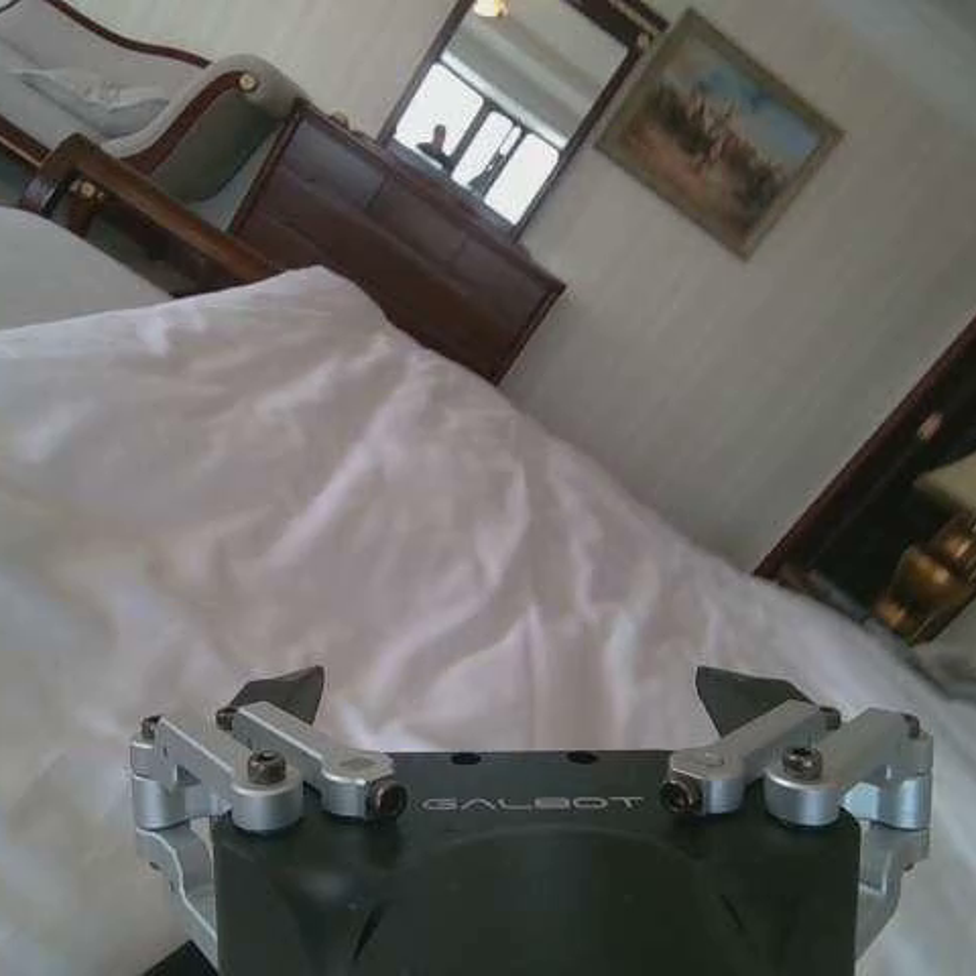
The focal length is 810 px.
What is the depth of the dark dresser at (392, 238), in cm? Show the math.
True size ≈ 112.7 cm
Endpoints: (262, 168), (539, 319)
Size in pixels = sqrt((539 - 262)^2 + (319 - 168)^2) = 315 px
Depth = focal length * true size / size in pixels = 810 * 112.7 / 315 = 289.8 cm
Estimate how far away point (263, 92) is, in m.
2.561
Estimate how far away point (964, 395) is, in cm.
331.0
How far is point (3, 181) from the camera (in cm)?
291.0
